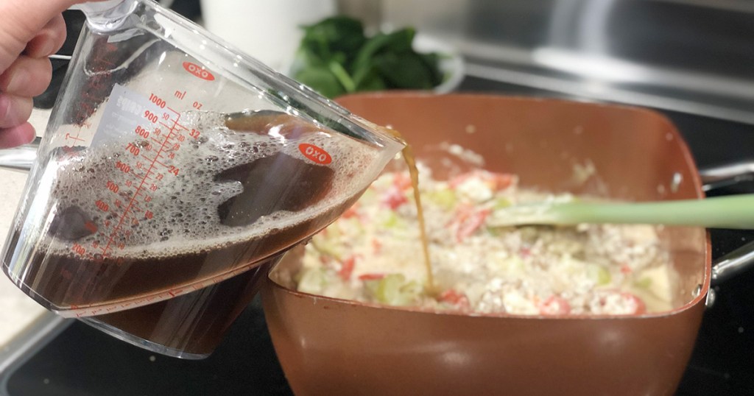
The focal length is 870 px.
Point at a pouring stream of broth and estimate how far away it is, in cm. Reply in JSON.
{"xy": [417, 202], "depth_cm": 47.7}
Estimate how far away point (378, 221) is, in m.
0.598
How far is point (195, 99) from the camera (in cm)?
36.0
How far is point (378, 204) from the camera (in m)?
0.613
